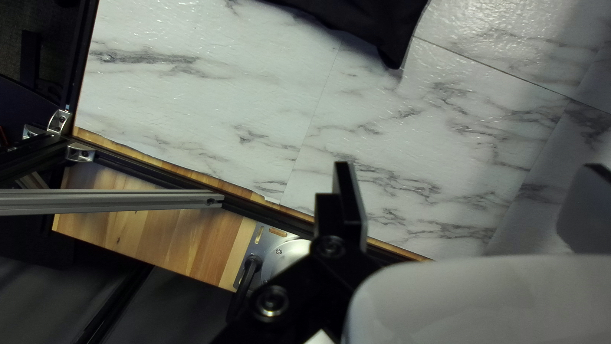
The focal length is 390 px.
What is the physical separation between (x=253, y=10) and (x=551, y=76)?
39.2cm

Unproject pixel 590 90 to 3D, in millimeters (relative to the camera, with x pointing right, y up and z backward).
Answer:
(370, 106, -515)

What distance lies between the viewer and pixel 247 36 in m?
0.501

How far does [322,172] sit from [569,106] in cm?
33.6

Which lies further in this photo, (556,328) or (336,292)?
(336,292)

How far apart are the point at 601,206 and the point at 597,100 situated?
1.605 ft

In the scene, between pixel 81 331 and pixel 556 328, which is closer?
pixel 556 328

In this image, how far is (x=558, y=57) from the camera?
50.4 cm

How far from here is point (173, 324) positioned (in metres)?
0.963

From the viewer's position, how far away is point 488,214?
1.864 feet

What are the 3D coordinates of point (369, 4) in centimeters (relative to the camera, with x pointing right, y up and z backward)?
(7.6, 20.1, -46.9)

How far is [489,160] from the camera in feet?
1.788

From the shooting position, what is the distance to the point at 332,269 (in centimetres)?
9.8

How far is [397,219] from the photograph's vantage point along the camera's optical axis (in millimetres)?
573

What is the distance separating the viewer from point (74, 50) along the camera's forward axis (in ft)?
1.684

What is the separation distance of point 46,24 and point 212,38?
47.14 inches

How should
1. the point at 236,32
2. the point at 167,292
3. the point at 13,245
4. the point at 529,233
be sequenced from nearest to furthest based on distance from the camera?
the point at 236,32 → the point at 529,233 → the point at 13,245 → the point at 167,292

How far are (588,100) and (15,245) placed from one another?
1.072 meters

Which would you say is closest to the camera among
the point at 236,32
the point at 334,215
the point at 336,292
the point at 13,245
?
the point at 336,292

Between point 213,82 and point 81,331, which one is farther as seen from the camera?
point 81,331

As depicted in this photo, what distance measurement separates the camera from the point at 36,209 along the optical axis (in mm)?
381

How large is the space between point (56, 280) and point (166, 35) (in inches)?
29.84

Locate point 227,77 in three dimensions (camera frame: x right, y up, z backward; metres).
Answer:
(-0.104, 0.126, -0.516)
